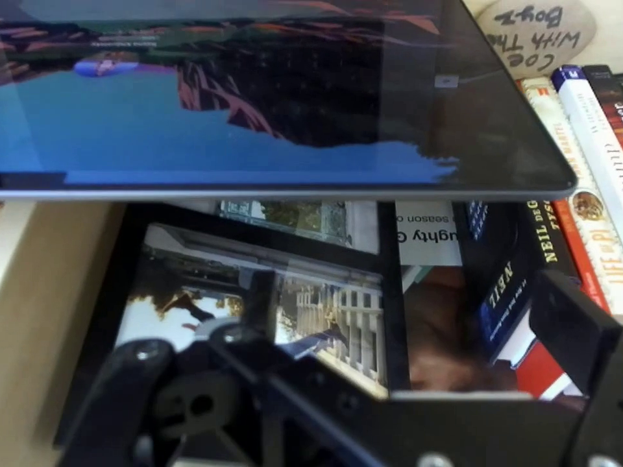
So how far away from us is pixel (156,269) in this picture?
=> 0.289 m
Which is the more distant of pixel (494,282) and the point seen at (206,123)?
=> pixel (494,282)
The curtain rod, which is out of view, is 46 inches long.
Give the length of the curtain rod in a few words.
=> 46 inches
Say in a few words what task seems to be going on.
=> unclear; perhaps handling items near a bookshelf
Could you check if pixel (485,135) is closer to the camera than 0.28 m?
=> yep
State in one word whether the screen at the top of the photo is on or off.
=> on
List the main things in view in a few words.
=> screen, books, framed photos, black gripper
